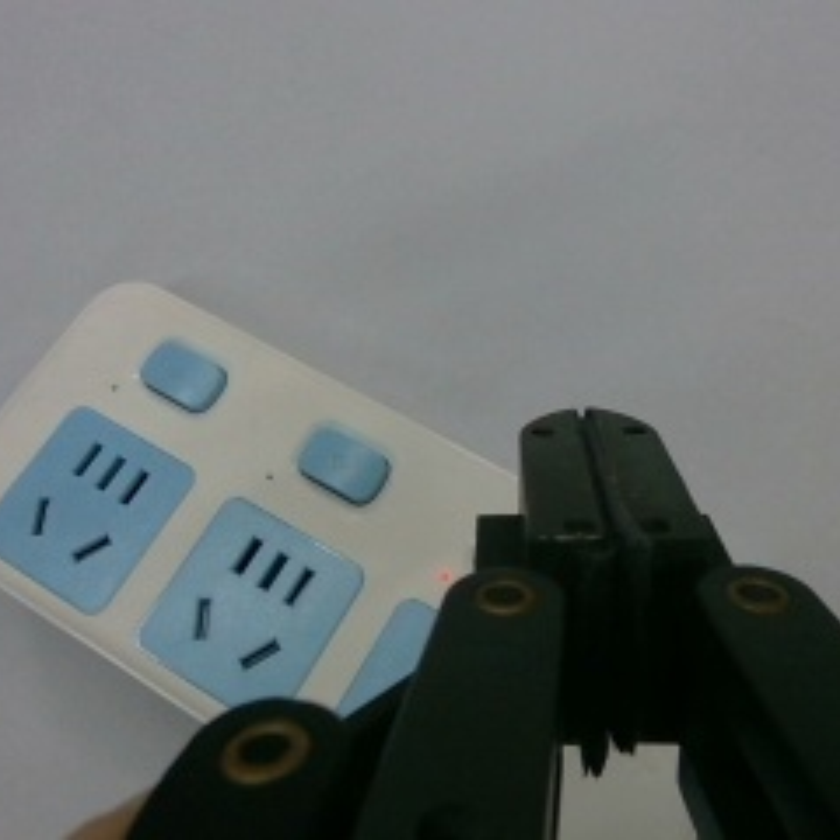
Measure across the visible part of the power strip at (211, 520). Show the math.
Real size ≈ 6.8 cm
Endpoints: (121, 664), (308, 369)
Size in pixels = sqrt((308 - 121)^2 + (664 - 369)^2) = 349 px
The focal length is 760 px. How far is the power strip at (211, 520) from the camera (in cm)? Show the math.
Depth = focal length * real size / size in pixels = 760 * 6.8 / 349 = 14.8 cm
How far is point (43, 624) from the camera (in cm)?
17.6
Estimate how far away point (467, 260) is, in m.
0.207
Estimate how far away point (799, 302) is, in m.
0.201
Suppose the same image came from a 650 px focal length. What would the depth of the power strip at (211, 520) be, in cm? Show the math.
Depth = focal length * real size / size in pixels = 650 * 6.8 / 349 = 12.7 cm
